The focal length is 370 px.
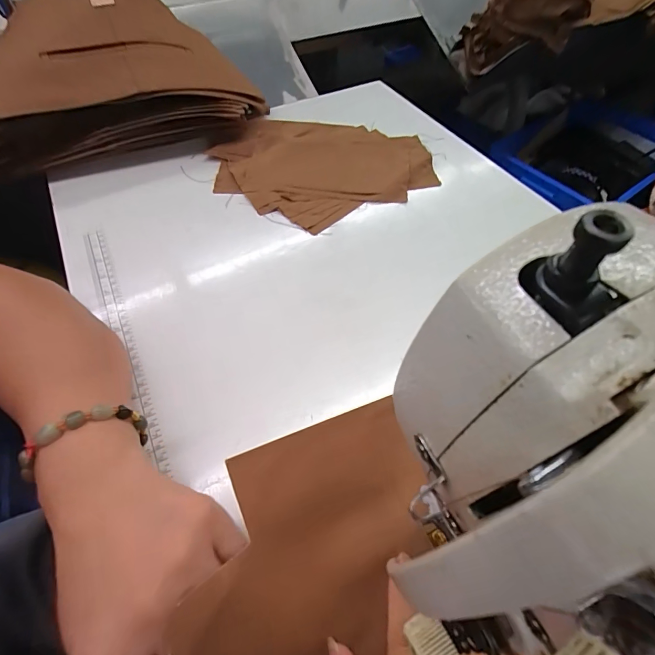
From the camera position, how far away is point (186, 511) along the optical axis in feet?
0.635

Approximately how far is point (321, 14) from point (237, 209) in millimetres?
751

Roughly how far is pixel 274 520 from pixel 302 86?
33.29 inches

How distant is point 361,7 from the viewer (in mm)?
930

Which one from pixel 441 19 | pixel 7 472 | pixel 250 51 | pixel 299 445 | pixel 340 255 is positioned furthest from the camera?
pixel 441 19

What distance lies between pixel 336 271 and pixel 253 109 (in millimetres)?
298

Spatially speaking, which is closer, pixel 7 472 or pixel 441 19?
pixel 7 472

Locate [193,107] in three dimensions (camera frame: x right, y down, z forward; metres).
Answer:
(-0.177, -0.290, 0.488)

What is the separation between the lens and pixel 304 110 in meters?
0.600

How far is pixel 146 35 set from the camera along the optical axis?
0.475 metres

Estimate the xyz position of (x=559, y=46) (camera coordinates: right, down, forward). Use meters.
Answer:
(0.485, -0.586, 0.772)

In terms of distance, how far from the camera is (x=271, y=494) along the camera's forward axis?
0.719ft

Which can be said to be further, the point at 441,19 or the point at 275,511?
the point at 441,19

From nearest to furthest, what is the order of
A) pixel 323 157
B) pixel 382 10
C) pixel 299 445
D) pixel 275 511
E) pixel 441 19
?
1. pixel 275 511
2. pixel 299 445
3. pixel 323 157
4. pixel 382 10
5. pixel 441 19

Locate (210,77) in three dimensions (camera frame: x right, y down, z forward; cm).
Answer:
(-16.0, -34.0, 50.3)

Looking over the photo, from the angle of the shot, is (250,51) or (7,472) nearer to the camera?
(7,472)

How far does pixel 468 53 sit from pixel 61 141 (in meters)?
0.880

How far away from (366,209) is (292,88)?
500mm

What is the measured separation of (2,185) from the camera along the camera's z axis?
17.18 inches

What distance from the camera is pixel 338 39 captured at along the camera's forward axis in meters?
0.854

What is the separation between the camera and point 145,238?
45.2 cm

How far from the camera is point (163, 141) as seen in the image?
0.488m
